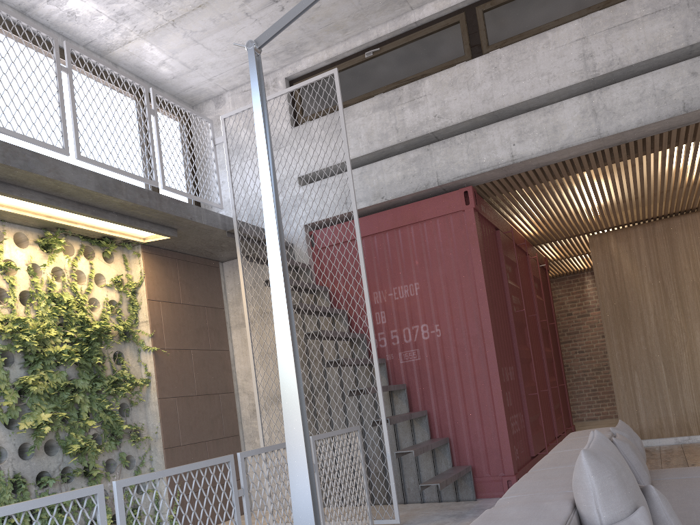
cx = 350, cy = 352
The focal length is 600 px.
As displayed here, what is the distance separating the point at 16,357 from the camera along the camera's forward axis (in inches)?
193

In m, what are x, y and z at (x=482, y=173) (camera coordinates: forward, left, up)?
(5.88, -1.30, 1.75)

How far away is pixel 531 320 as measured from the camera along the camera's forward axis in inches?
321

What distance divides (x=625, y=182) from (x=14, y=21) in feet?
22.7

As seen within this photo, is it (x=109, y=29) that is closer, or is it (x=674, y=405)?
(x=109, y=29)

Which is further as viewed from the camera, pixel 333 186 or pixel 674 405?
pixel 674 405

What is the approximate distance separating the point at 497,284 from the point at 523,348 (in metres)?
0.99

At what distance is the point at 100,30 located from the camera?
230 inches

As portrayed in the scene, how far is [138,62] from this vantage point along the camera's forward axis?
6.44 meters

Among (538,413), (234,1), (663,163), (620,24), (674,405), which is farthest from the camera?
(674,405)

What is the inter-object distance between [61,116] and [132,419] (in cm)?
280

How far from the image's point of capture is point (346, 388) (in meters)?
6.50

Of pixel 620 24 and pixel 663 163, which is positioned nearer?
pixel 620 24

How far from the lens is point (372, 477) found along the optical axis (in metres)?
6.35

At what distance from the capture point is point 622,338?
8824 mm

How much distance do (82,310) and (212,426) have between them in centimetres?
189

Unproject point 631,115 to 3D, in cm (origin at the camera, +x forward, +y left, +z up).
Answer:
(525, -247, 208)

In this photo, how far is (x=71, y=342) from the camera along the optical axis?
5.36 metres

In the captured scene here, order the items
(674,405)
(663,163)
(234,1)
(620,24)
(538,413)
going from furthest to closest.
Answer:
(674,405) → (538,413) → (663,163) → (234,1) → (620,24)

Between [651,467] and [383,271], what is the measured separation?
386 centimetres

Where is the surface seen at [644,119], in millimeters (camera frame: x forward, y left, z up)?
(5204, -2555, 2027)

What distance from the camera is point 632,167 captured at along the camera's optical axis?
631 cm

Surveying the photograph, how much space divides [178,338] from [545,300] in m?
6.04
